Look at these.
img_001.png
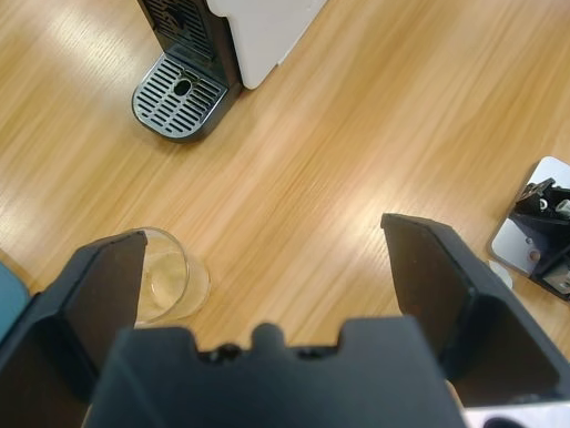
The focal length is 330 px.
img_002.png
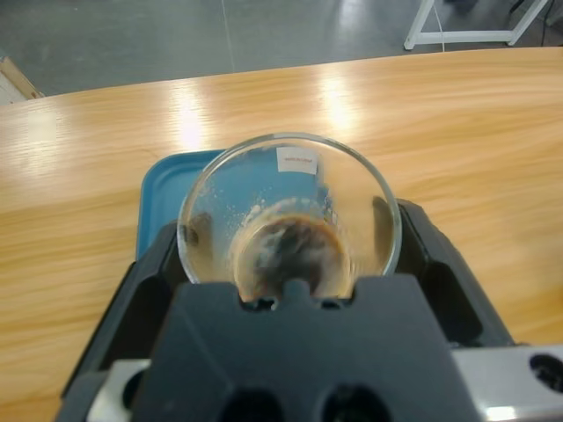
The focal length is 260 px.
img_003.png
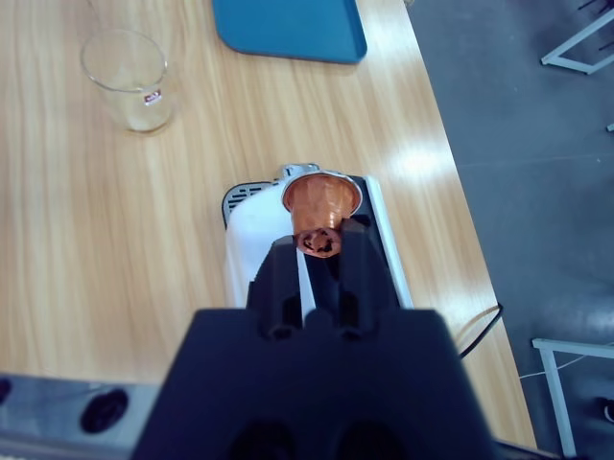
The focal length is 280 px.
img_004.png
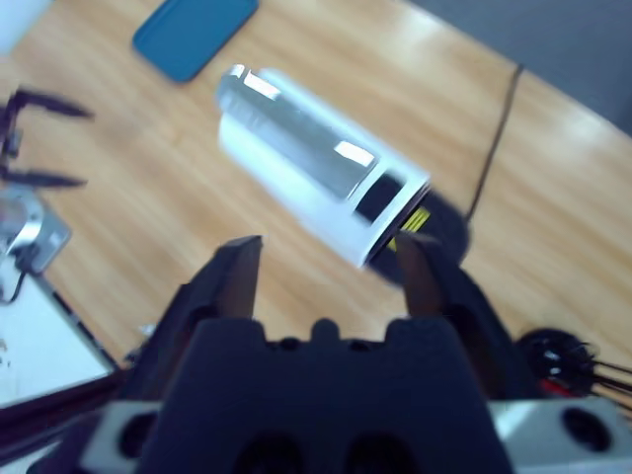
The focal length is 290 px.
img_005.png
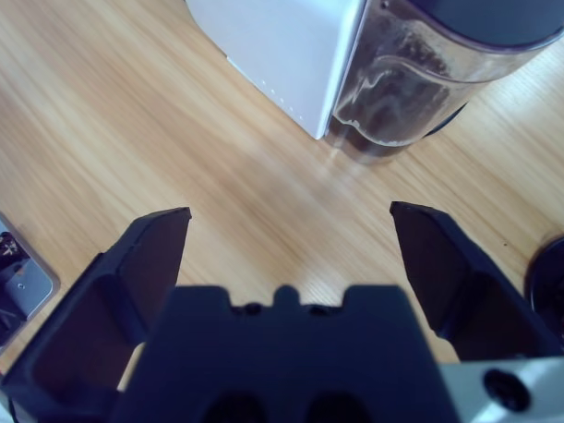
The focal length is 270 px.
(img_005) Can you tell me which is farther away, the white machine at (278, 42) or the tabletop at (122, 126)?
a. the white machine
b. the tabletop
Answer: b
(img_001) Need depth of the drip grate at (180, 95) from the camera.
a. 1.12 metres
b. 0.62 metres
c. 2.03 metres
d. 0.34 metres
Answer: d
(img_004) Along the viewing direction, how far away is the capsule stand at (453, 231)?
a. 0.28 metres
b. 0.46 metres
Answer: a
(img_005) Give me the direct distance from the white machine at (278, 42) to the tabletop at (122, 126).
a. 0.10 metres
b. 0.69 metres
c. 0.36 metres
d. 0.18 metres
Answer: d
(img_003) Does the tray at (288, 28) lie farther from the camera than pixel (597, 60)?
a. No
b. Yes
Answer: a
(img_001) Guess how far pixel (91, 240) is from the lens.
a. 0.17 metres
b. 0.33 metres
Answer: b
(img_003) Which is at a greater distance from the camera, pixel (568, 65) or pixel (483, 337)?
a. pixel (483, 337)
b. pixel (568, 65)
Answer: b
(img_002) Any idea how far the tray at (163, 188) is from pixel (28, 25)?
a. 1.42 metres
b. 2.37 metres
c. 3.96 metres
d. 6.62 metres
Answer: b
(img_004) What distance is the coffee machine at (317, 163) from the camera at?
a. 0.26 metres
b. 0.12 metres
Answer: a
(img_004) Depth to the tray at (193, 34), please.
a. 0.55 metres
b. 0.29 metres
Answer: a
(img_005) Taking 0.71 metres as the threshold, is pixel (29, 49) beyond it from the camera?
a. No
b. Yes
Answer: a
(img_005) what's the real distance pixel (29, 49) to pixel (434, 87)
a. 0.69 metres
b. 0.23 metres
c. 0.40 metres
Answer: c
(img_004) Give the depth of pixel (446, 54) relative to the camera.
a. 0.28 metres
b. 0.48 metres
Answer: b
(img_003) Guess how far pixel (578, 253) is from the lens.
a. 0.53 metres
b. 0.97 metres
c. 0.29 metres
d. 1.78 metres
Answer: d
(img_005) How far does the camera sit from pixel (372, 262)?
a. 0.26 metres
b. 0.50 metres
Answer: a
